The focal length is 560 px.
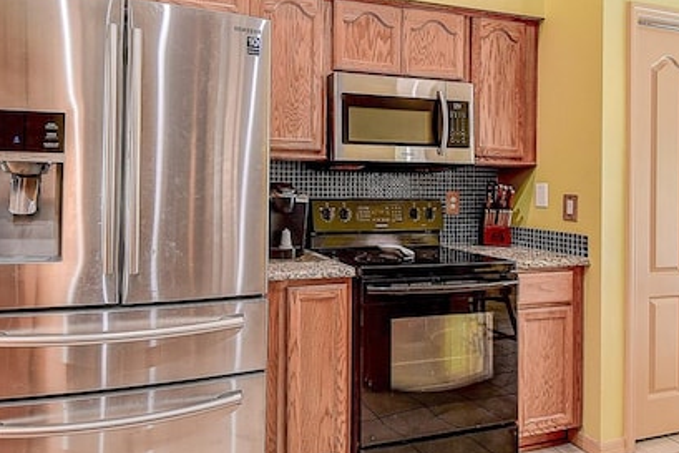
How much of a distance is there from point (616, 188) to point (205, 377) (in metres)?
2.01

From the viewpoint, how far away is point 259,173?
1.88 metres

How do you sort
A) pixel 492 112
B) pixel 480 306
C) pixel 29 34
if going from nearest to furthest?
pixel 29 34, pixel 480 306, pixel 492 112

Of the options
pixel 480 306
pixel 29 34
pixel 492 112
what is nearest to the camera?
pixel 29 34

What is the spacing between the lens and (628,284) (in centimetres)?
271

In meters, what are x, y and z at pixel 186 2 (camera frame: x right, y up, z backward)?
(-0.56, 0.82, -1.96)

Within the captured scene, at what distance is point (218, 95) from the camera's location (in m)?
1.78

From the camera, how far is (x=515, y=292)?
249cm

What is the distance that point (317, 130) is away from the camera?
8.23 ft

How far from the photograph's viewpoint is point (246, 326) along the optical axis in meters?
1.90

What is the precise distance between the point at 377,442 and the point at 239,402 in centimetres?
66

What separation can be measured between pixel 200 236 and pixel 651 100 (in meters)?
2.25

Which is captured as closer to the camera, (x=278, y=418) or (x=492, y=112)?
(x=278, y=418)

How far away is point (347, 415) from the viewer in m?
2.28

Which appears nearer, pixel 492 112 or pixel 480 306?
pixel 480 306

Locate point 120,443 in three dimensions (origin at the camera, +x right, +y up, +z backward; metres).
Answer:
(-0.67, -0.66, -1.73)

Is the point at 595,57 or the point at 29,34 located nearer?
the point at 29,34

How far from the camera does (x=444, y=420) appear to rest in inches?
94.1

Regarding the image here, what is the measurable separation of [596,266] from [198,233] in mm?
1849

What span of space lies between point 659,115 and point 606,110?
0.36 m

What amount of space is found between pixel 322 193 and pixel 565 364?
54.9 inches

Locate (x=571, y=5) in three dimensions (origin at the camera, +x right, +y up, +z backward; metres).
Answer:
(1.13, 1.08, -2.73)

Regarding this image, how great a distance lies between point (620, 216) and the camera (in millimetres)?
2673
